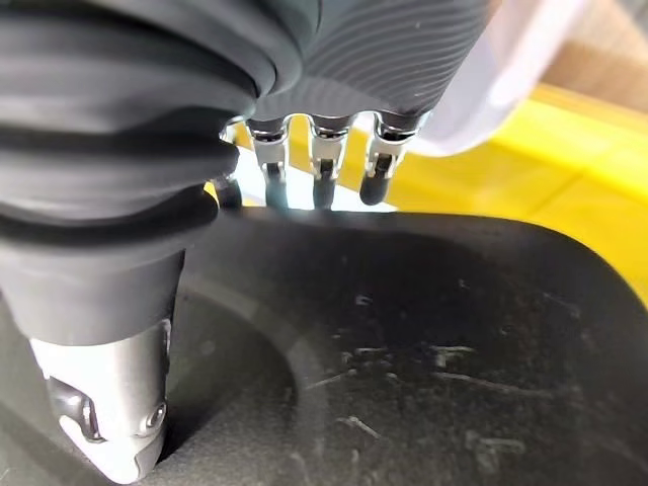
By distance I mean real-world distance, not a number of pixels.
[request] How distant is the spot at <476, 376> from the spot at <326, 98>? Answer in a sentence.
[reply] The vector from the spot at <326, 98> to the spot at <476, 376> has a length of 8.9 cm.
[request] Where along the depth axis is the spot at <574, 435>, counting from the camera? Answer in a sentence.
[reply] The photo places the spot at <574, 435> at a depth of 7.8 cm.
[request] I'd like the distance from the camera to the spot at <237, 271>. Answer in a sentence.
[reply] As far as I can tell, the spot at <237, 271> is 11.8 cm from the camera.
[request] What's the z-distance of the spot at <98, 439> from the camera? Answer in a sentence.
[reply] In camera coordinates, the spot at <98, 439> has a depth of 7.9 cm.
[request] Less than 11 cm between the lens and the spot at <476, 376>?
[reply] yep
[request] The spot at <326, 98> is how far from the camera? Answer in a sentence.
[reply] The camera sees the spot at <326, 98> at a depth of 9.4 cm.
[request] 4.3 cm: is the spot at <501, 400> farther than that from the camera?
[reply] yep
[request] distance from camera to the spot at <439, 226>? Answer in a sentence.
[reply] In this image, the depth of the spot at <439, 226> is roughly 11.8 cm.
